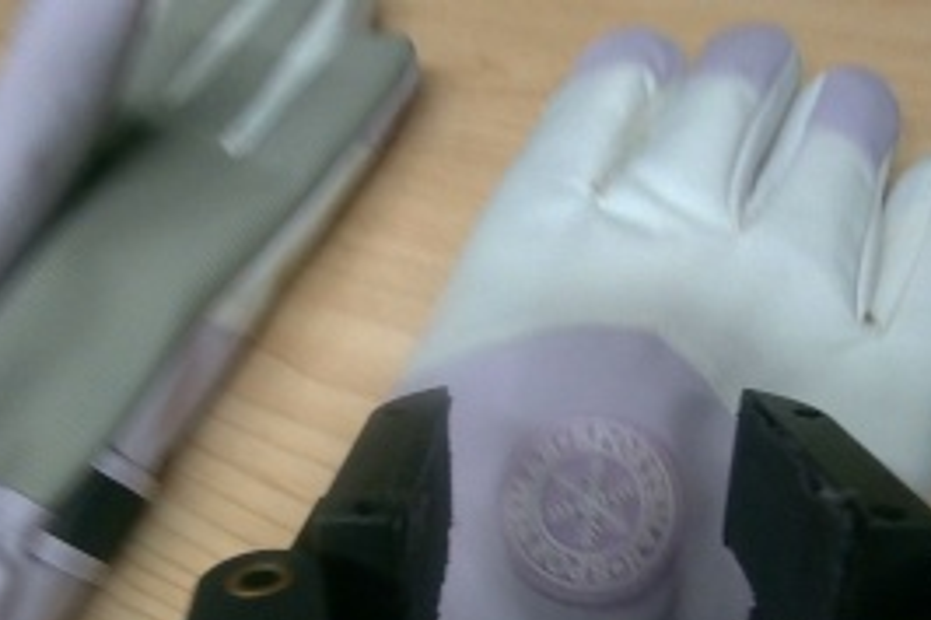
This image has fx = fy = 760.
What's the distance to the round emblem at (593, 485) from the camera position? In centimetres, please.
14.1 centimetres
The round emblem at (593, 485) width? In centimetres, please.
3.2 centimetres
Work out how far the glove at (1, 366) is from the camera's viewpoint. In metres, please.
0.166 metres
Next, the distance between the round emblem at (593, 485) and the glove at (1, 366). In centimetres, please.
13.2 centimetres
